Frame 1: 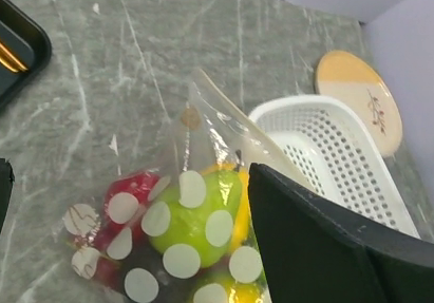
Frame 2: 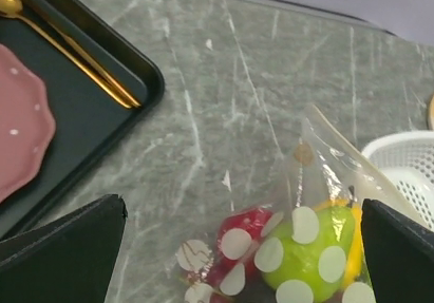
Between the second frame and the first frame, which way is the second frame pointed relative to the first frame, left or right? Left
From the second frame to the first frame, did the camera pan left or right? Right
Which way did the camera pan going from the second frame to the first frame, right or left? Right
